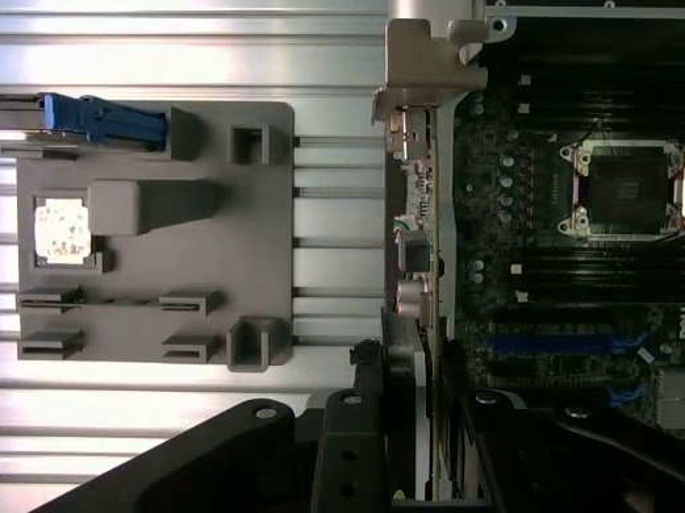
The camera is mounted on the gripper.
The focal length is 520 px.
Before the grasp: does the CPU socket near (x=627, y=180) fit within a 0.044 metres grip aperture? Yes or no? No.
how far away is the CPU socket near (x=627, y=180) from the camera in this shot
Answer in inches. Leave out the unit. 15.1
